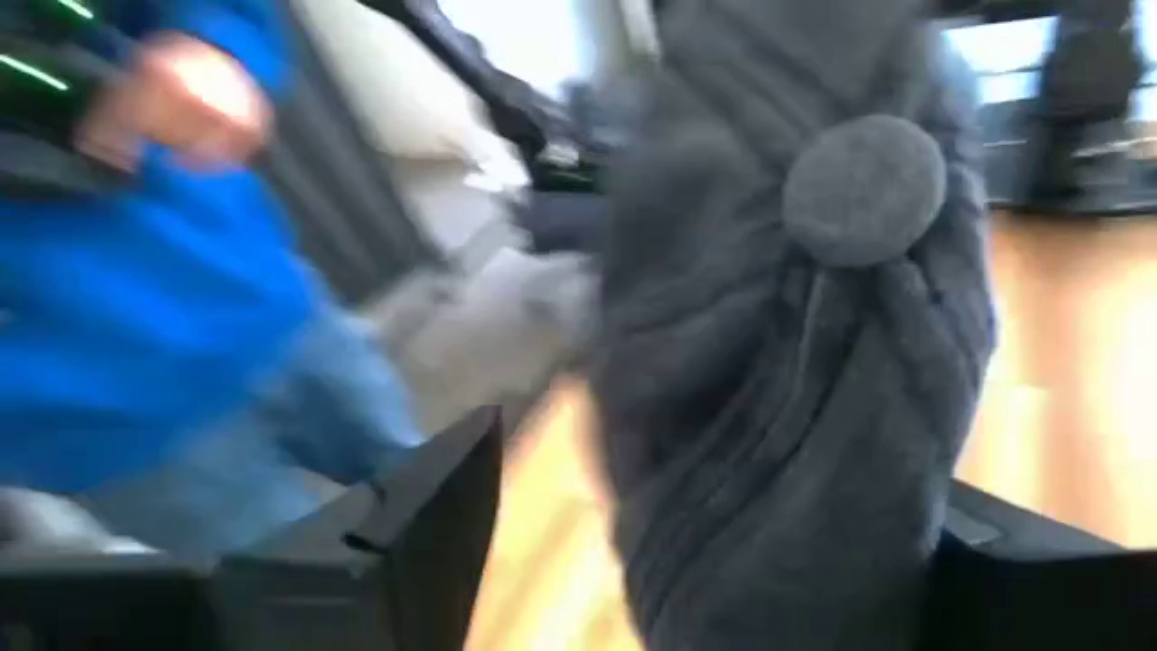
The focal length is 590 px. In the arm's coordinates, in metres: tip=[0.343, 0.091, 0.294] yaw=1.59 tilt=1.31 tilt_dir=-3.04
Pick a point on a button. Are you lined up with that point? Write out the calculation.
Button: at (866, 181)
Spot straight below the gripper: below the picture
Offset right in the picture ≈ 0.035 m
Offset up in the picture ≈ -0.021 m, after correcting for the viewing angle (in raw pixels, the point is above the landing spot)
Picture right, in the arm's axes = (cos(yaw), sin(yaw)) = (cos(1.59), sin(1.59)) = (-0.019, 1.000)
Picture up, in the arm's axes = (-sin(yaw), cos(yaw)) = (-1.000, -0.019)
Move = offset right × picture right + offset up × picture up = 0.035 × (-0.019, 1.000) + (-0.021) × (-1.000, -0.019) = (0.020, 0.035) m
Target = tip + move = (0.343, 0.091) + (0.020, 0.035) = (0.363, 0.126) m
Distance to move = √(0.020² + 0.035²) = 0.040 m
Lined up (within 0.02 m)? 0.040 ≥ 0.02, so no
